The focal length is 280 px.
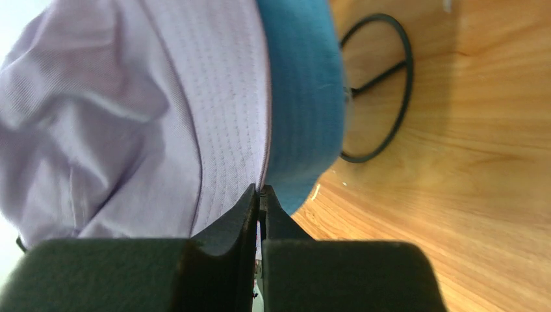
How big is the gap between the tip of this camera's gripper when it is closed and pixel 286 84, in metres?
0.058

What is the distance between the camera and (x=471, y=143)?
0.170 m

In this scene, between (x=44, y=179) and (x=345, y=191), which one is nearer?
(x=44, y=179)

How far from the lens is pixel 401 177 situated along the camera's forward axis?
22.5 cm

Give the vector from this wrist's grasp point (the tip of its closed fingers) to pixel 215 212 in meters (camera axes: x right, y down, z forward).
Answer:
(-0.028, 0.015, 0.014)

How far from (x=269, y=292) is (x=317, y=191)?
0.343 meters

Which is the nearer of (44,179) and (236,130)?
(236,130)

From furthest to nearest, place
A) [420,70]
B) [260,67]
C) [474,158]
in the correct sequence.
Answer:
[420,70], [474,158], [260,67]

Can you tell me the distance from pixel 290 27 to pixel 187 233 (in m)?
0.132

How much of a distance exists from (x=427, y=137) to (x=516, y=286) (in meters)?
0.100

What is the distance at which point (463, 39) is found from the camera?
0.583ft

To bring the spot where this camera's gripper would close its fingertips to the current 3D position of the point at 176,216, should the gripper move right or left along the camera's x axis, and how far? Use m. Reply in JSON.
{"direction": "left", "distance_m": 0.053}

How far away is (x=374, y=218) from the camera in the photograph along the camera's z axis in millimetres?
253

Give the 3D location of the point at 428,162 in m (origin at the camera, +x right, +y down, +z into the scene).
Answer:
(0.112, 0.006, 0.200)

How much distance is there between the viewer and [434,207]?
0.194 m

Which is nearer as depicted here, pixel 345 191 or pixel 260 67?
pixel 260 67

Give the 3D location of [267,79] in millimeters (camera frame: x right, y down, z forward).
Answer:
(-3, -39, 145)

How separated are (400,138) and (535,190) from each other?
9.8 centimetres

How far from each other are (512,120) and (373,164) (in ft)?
0.387

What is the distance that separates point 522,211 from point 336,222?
190 mm

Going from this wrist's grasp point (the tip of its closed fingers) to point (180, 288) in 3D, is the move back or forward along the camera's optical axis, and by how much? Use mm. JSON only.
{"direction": "back", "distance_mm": 116}

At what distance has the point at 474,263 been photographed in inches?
6.48

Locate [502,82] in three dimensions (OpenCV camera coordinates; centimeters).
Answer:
(12.8, -4.0, 15.4)

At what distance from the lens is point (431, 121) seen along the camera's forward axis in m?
0.198

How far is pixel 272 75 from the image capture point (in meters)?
0.147

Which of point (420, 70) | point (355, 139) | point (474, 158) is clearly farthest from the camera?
point (355, 139)

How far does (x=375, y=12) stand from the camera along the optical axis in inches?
10.40
